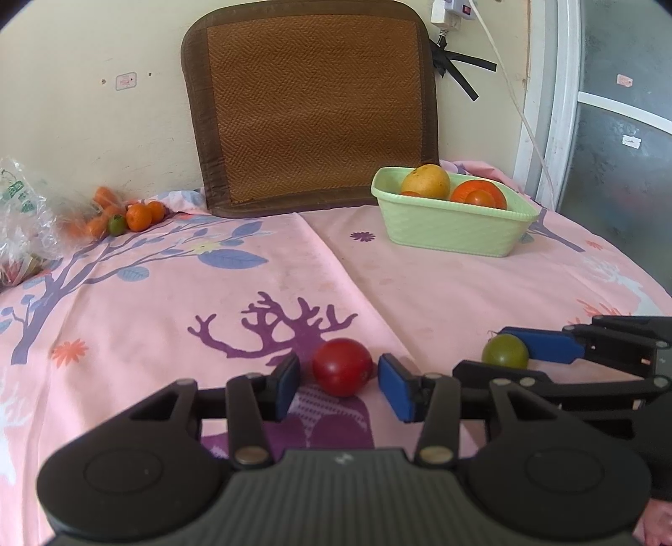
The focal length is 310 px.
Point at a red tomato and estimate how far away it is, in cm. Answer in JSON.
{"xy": [342, 366], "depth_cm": 14.3}
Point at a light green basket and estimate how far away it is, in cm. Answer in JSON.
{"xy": [452, 229], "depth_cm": 27.7}
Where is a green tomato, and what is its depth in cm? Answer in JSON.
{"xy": [505, 351], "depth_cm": 15.1}
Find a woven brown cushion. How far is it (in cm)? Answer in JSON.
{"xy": [311, 105], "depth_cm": 40.2}
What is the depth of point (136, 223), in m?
0.339
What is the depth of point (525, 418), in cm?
7.7
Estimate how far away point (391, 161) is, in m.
0.489
